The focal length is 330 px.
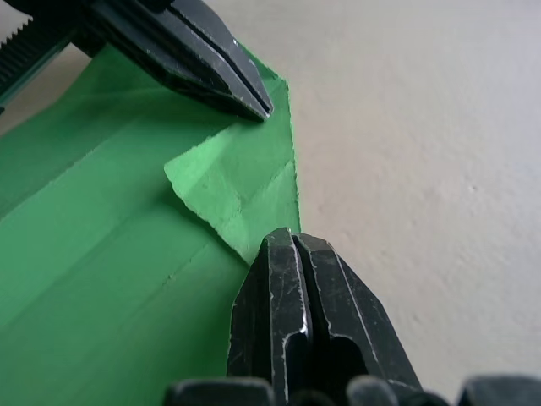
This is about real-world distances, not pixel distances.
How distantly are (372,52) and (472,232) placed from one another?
9.3 cm

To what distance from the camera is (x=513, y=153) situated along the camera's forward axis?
0.125 m

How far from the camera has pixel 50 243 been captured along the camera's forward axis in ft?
0.366

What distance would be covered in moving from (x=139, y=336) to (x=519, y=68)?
0.187 meters

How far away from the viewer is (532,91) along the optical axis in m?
0.139

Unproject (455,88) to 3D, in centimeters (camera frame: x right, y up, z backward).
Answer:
(8.0, 5.0, -14.2)

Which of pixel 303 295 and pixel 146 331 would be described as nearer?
pixel 303 295

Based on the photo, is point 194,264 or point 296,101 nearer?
point 194,264

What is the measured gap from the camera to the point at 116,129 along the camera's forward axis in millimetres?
137

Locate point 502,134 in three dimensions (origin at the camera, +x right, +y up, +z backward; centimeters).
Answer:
(9.2, 2.7, -13.0)

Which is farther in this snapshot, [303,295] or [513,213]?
[513,213]

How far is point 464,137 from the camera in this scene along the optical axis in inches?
5.11

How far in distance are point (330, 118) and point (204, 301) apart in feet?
0.284

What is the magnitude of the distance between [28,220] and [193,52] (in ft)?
0.276

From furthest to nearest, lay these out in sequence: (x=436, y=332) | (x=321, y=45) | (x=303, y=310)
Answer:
(x=321, y=45) > (x=436, y=332) > (x=303, y=310)

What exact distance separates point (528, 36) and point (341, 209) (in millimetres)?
133

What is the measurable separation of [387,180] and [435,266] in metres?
0.035

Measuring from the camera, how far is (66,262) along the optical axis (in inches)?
4.25

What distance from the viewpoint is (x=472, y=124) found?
13.2cm

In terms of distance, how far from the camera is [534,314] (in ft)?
0.317

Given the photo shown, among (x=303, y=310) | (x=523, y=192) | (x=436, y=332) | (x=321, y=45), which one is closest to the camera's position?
(x=303, y=310)

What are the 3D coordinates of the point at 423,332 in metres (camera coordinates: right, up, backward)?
(0.045, -0.038, -0.096)

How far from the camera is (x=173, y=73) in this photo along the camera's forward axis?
120 mm
